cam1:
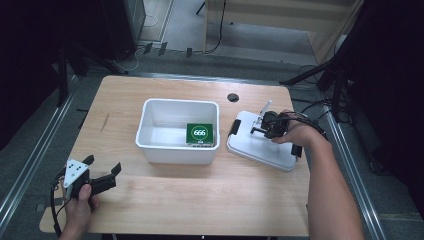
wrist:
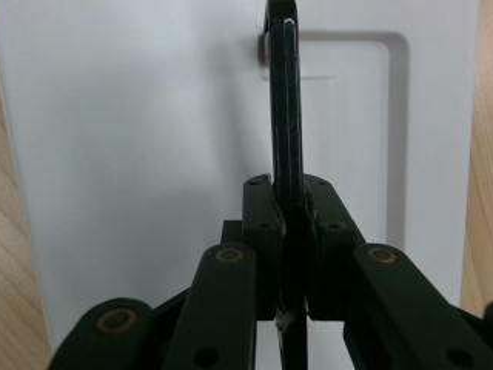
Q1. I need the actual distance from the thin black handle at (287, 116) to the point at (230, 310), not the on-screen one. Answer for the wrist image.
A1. 4.7cm.

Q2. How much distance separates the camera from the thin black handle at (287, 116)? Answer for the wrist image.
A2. 8.2cm.

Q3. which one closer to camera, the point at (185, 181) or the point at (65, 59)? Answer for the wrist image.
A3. The point at (65, 59).

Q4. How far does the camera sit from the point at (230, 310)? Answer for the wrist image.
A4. 5.7cm.

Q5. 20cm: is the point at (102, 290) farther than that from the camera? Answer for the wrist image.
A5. No.

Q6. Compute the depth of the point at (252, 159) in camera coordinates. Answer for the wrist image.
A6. 14.6cm.

